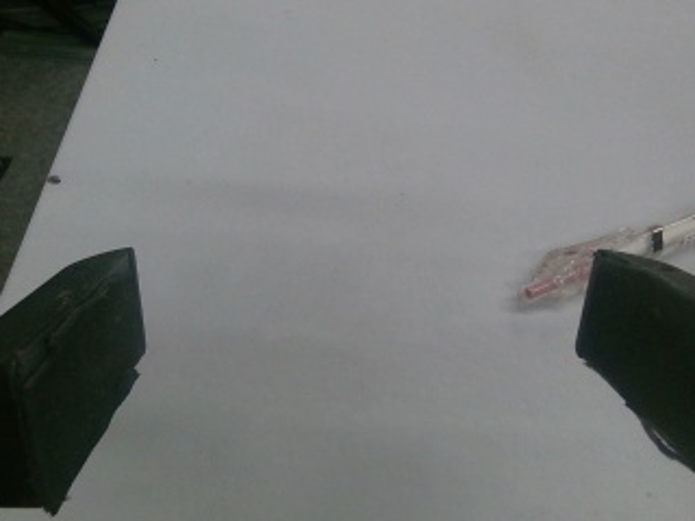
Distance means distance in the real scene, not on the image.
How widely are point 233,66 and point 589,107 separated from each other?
0.17m

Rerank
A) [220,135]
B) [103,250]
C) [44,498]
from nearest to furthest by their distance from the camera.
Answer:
[44,498], [103,250], [220,135]

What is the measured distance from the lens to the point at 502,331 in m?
0.16

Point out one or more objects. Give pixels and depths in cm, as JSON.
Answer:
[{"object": "pen", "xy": [641, 237], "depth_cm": 17.6}]

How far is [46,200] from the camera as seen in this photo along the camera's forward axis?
15.4 centimetres

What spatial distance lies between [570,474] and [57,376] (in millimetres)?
135

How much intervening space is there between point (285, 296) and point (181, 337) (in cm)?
3.5

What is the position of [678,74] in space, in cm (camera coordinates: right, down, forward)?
(17.3, -9.8, 26.1)

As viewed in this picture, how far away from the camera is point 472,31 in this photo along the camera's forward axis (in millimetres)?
250

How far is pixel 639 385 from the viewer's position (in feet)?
0.27

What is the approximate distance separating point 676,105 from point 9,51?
1.42m

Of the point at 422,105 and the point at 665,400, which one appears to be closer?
the point at 665,400

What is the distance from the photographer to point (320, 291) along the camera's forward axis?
15.4cm

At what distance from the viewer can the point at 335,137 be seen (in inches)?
7.58

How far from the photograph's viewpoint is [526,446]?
139mm

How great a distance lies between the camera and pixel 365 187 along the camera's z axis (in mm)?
181

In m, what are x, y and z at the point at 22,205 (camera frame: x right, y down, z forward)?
(-0.651, -0.111, 0.891)

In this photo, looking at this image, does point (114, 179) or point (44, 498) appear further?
point (114, 179)
